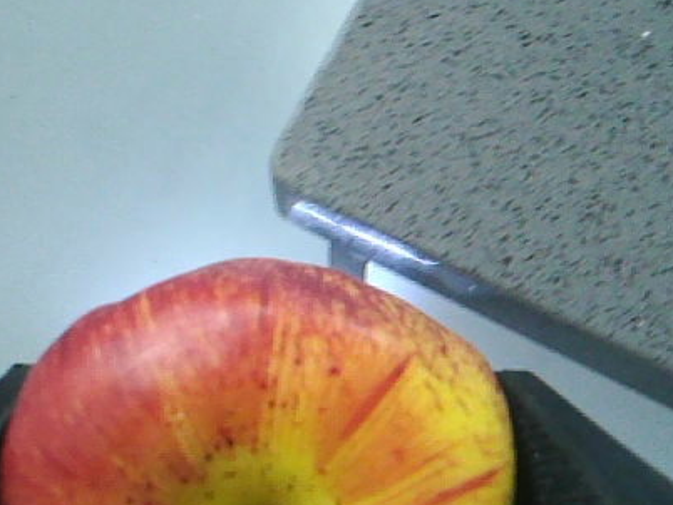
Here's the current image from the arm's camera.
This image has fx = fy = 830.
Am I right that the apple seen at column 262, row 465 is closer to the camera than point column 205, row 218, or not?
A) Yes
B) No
A) Yes
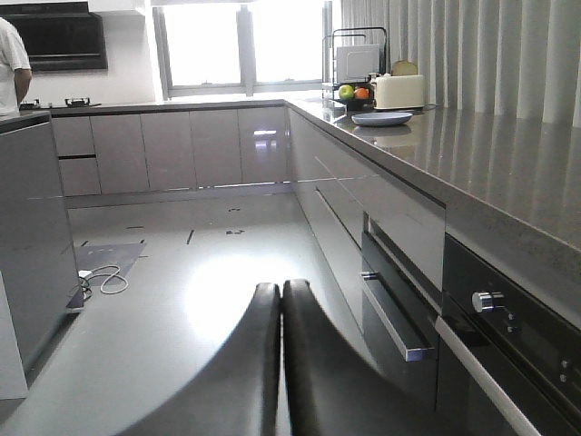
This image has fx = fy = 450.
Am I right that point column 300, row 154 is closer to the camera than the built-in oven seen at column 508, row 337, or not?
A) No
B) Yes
A) No
